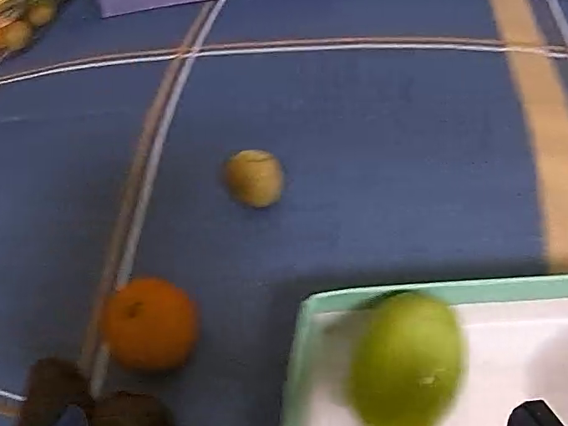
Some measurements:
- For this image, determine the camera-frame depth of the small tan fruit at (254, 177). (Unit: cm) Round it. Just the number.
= 22
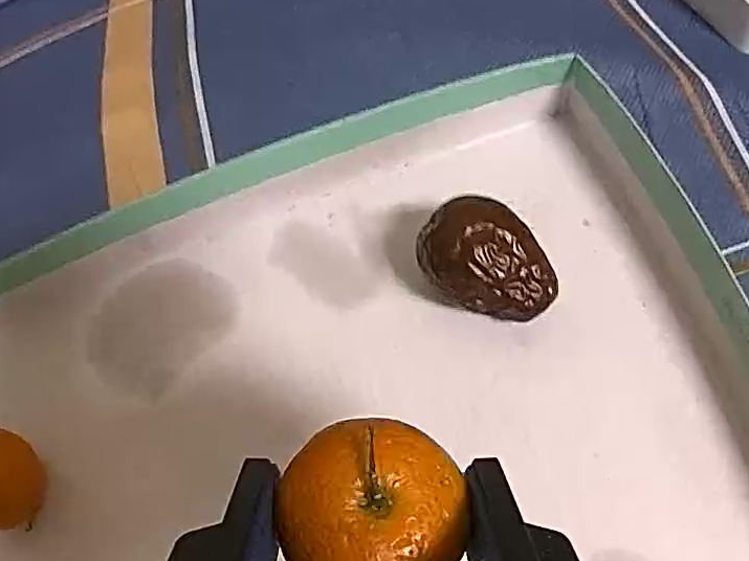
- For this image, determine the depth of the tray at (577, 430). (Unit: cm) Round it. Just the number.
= 18
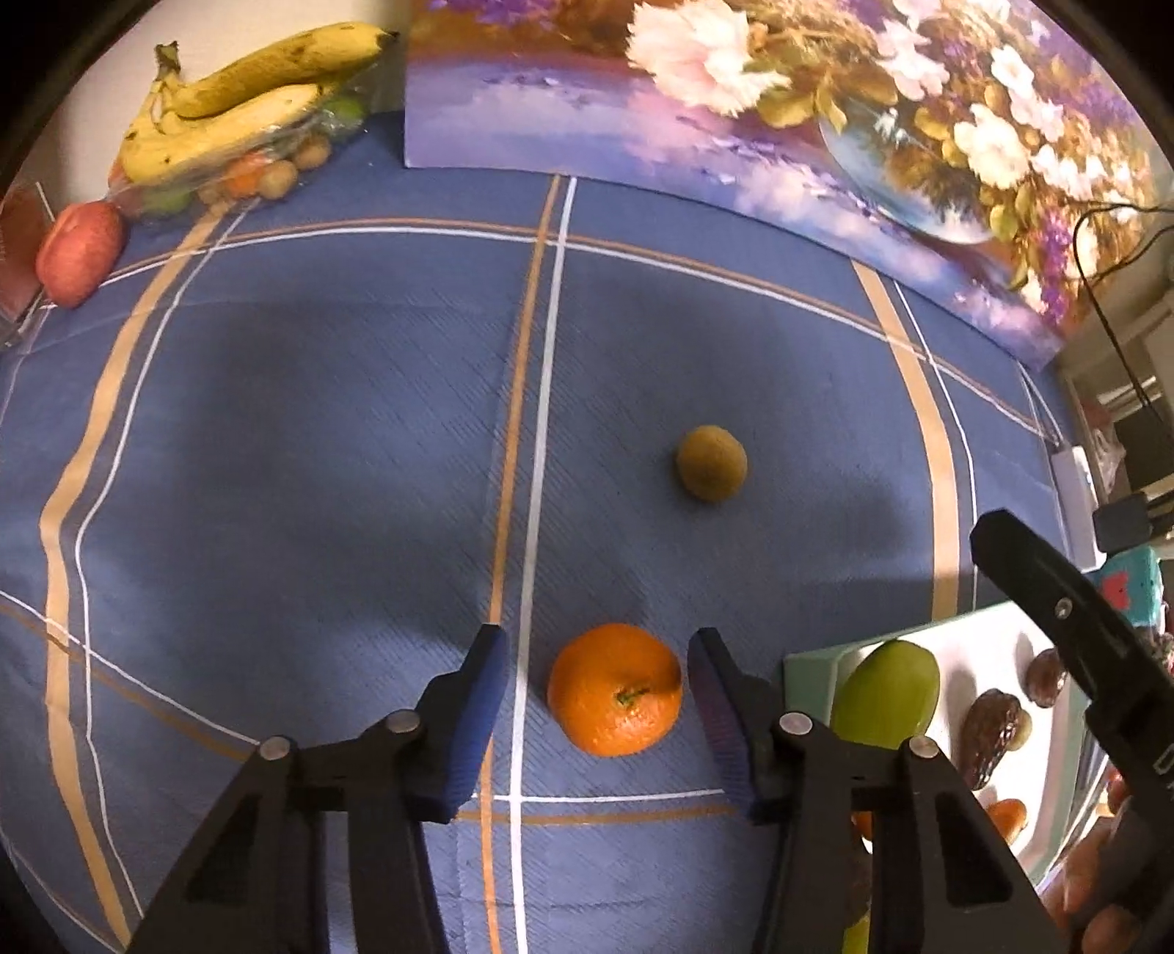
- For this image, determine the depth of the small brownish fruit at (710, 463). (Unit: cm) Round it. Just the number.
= 14
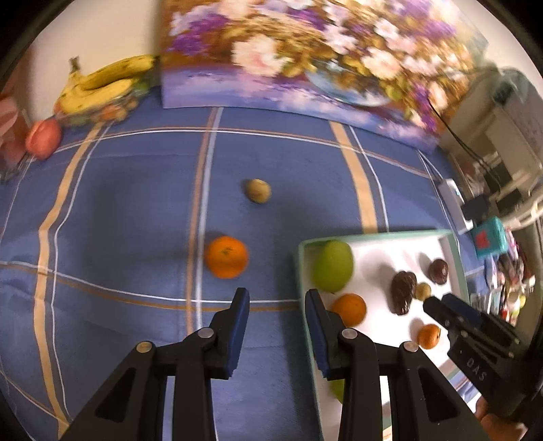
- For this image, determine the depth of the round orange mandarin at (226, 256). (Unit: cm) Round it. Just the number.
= 17
